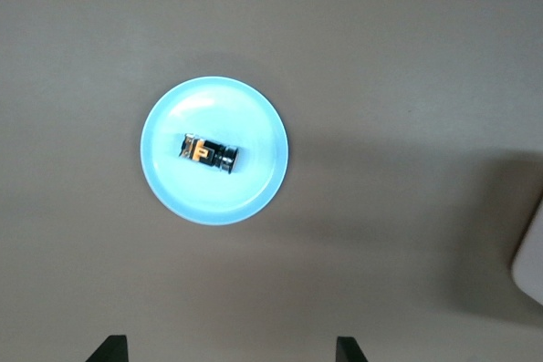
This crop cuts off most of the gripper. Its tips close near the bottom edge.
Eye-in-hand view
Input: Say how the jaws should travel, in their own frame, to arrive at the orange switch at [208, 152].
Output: Left by 0.045 metres; up by 0.123 metres; forward by 0.272 metres
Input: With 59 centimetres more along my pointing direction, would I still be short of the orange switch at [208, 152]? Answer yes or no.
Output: No
